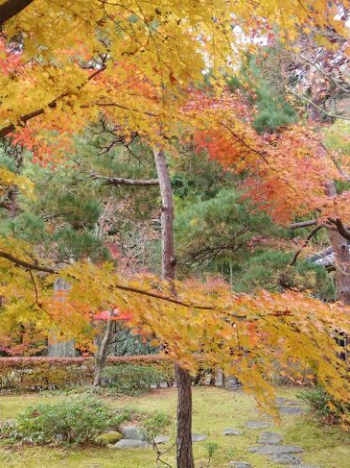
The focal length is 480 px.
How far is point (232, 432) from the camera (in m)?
8.125
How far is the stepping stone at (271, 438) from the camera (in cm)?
765.6
